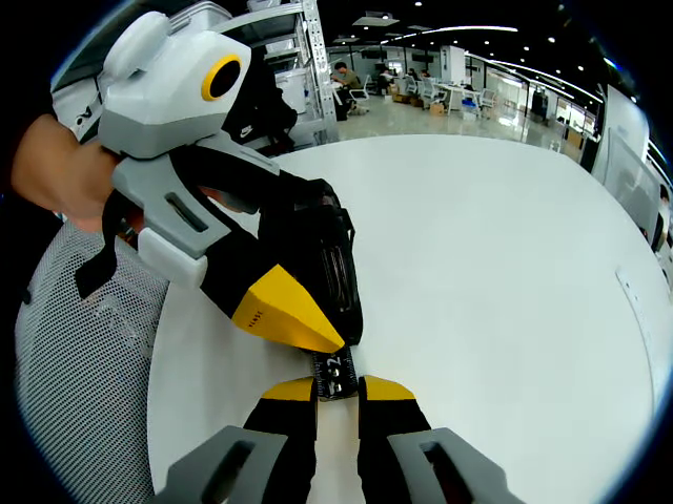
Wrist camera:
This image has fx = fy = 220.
When you look at this photo, can you tell me which of the two, point (297, 140) or the blade at (338, 369), is positioned farther away from the camera that took it?

point (297, 140)

Distance of point (210, 390) from the lens in inches? Just the number.

5.0

depth check: point (323, 379) vs point (420, 285), which is farther

point (420, 285)

